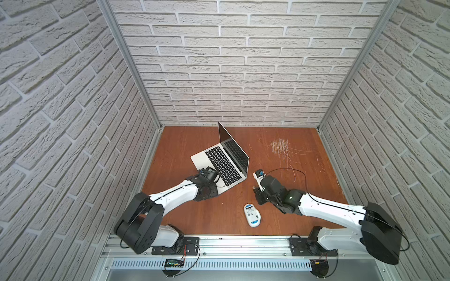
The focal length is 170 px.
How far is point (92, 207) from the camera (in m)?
0.673
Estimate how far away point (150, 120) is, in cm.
117.1
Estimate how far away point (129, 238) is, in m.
0.424
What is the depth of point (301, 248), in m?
0.750
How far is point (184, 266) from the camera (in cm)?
71.4
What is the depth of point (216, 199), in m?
0.894
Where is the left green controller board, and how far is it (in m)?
(170, 263), 0.736 m
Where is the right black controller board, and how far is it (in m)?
(319, 267), 0.725 m
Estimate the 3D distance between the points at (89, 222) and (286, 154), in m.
1.019
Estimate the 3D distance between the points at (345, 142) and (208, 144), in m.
0.843
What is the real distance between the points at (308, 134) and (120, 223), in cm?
116.3
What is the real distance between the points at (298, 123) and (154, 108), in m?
1.027
